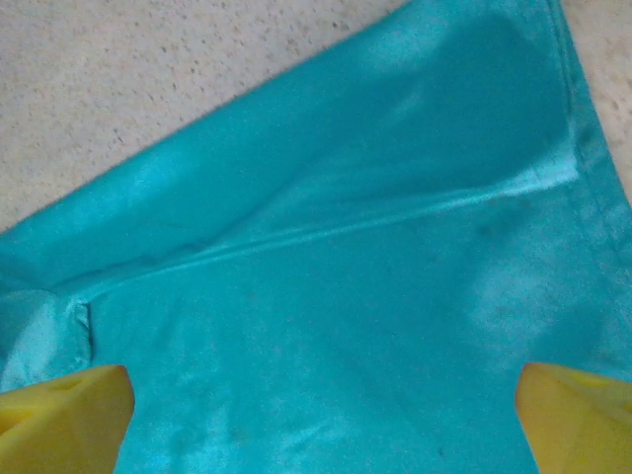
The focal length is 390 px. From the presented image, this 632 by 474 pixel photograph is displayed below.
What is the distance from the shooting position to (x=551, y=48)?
17.1 cm

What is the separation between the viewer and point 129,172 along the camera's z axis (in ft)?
0.98

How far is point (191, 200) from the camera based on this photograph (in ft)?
0.89

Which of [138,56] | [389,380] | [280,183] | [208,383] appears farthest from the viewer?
[138,56]

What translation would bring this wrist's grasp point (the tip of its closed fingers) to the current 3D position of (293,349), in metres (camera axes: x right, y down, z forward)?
(-0.016, 0.031, 0.143)

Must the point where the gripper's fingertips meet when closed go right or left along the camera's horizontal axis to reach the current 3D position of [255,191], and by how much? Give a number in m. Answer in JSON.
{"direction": "left", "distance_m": 0.041}

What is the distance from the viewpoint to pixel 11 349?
1.196 feet

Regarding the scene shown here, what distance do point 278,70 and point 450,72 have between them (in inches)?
4.15

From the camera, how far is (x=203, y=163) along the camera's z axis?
26.6 centimetres

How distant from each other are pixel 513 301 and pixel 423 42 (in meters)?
0.14

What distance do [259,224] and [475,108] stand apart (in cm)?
13.9

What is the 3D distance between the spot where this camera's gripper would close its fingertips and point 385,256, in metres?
0.12

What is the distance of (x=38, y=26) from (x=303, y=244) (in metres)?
0.36

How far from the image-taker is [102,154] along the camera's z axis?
324mm

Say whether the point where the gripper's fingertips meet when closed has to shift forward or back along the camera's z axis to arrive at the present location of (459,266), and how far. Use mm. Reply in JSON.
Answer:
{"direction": "forward", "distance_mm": 98}

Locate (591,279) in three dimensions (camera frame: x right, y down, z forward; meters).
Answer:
(0.118, 0.017, 0.166)

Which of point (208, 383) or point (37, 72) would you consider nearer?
point (208, 383)

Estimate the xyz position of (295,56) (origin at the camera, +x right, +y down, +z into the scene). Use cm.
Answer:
(-1.3, -11.3, 23.5)

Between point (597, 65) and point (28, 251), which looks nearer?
point (597, 65)

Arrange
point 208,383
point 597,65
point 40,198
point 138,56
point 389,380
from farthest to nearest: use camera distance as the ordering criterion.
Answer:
point 40,198
point 138,56
point 208,383
point 389,380
point 597,65

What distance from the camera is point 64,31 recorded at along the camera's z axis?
34.8 cm

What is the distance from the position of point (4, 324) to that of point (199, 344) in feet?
0.81

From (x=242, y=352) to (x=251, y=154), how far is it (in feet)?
0.42

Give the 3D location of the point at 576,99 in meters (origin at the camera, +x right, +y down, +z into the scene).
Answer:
(0.113, -0.062, 0.167)

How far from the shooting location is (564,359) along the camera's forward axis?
17.0cm

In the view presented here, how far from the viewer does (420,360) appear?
0.658ft

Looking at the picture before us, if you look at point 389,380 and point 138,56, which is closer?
point 389,380
